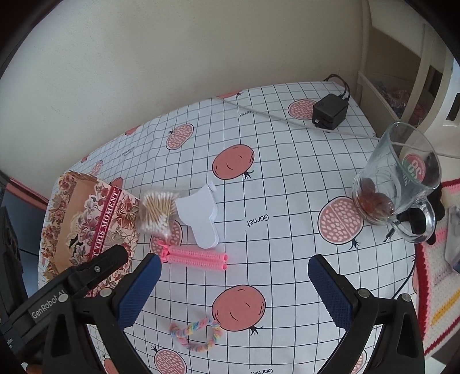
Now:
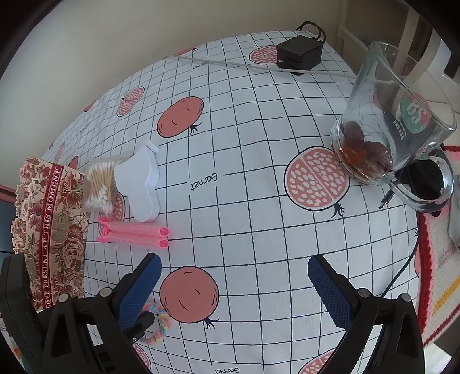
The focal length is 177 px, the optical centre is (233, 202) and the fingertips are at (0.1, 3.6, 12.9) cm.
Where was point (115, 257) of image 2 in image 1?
[168, 275]
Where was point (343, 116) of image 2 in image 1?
[362, 172]
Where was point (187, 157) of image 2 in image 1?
[243, 199]
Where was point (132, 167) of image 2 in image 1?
[197, 203]
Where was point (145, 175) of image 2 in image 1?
[209, 212]
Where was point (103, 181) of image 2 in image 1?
[161, 209]
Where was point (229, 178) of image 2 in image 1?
[277, 219]
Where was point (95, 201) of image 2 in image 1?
[154, 226]
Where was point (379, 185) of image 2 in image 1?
[385, 224]
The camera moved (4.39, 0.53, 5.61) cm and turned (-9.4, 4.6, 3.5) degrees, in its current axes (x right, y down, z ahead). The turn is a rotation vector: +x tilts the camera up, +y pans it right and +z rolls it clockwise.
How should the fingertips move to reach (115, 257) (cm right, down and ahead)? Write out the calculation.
Match in image 1: (168, 275)
Lens distortion: too large to triangulate
Depth ≈ 18.6 cm
Right of the camera ≈ -15.4 cm
Down from the camera ≈ 7.2 cm
Offset = (right, down, depth) - fingertips = (-15.4, 7.2, 18.6) - (0.1, 3.6, 12.9) = (-15.5, 3.6, 5.7) cm
If I closed now, would that point be between the fingertips? no
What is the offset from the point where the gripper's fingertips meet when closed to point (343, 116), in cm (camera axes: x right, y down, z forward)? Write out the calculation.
Match in image 1: (362, 172)
Lens distortion: too large to triangulate
Depth ≈ 12.4 cm
Right of the camera ≈ 10.1 cm
Down from the camera ≈ -7.8 cm
Offset = (right, down, depth) - fingertips = (10.1, -7.8, 12.4) - (0.1, 3.6, 12.9) = (10.0, -11.4, -0.5) cm
If I closed now, would that point be between the fingertips? no
